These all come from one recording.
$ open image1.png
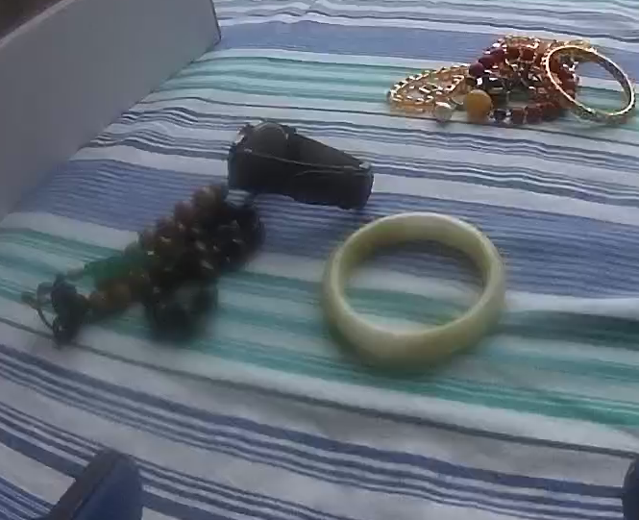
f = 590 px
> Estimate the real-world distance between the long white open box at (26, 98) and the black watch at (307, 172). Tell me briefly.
Close to 201 mm.
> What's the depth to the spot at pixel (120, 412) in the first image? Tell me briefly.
Around 231 mm.
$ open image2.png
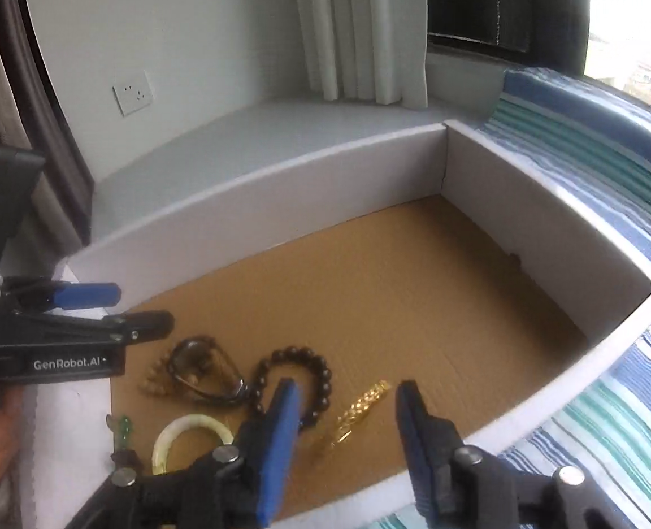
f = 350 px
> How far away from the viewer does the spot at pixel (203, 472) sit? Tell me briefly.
69 mm from the camera.
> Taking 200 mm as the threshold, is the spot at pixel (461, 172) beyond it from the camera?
Yep
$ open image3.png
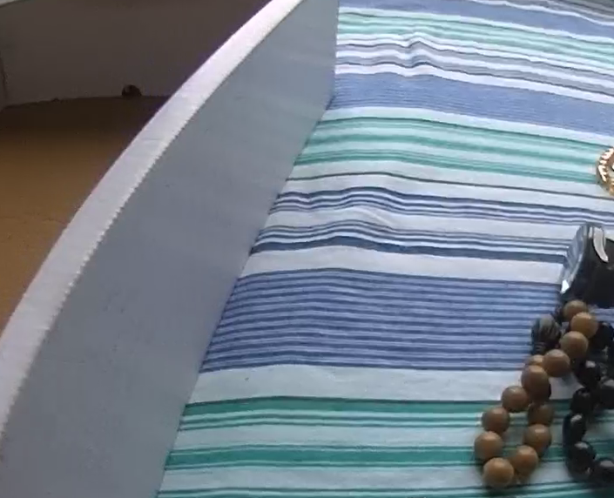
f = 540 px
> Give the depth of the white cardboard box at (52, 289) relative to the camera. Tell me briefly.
I'd estimate 128 mm.
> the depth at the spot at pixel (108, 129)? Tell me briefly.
I'd say 356 mm.
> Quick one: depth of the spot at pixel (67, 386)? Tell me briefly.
Its depth is about 129 mm.
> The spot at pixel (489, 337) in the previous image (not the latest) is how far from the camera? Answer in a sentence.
The camera is 266 mm from the spot at pixel (489, 337) in the previous image (not the latest).
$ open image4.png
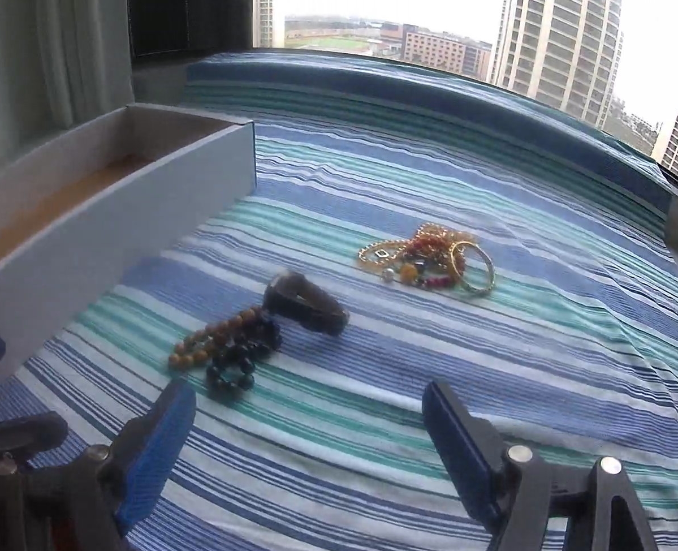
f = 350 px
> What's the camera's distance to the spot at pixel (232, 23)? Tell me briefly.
About 721 mm.
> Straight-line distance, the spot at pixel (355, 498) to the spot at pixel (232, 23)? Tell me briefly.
That's roughly 1018 mm.
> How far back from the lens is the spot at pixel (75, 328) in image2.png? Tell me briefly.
It's 127 mm away.
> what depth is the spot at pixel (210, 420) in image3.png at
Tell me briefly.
Roughly 205 mm.
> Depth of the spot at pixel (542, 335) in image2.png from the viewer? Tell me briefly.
Estimated at 257 mm.
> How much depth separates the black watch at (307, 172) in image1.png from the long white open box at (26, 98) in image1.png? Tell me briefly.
59 mm.
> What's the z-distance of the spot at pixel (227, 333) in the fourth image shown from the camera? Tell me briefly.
It's about 264 mm away.
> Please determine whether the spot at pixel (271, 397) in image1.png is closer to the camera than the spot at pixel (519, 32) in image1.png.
Yep
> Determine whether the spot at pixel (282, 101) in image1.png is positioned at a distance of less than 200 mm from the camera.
Nope
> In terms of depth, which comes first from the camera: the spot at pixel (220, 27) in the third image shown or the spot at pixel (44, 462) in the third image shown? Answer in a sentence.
The spot at pixel (44, 462) in the third image shown is the nearer one.
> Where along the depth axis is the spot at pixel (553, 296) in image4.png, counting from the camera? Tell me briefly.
Roughly 358 mm.
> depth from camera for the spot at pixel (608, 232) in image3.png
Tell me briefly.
Depth: 267 mm.
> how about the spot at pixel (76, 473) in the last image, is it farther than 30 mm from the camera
Yep
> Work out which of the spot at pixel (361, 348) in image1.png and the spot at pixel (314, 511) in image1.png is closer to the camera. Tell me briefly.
The spot at pixel (314, 511) in image1.png is closest.
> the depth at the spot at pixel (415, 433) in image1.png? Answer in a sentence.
The camera is 204 mm from the spot at pixel (415, 433) in image1.png.
